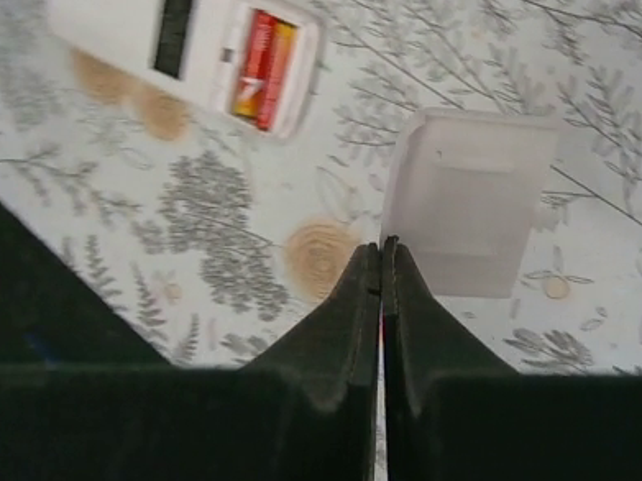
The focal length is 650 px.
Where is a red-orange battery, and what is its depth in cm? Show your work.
Position in the image: (252, 86)
Edges: (245, 117), (268, 13)
Size in the image = √((268 − 245)² + (117 − 13)²) = 107 px
Physical size ≈ 4.3 cm
Depth = focal length × physical size ÷ size in the image = 650 × 4.3 ÷ 107 = 26.1 cm
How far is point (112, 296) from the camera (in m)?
0.34
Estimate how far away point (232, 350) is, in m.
0.31
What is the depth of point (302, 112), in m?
0.27
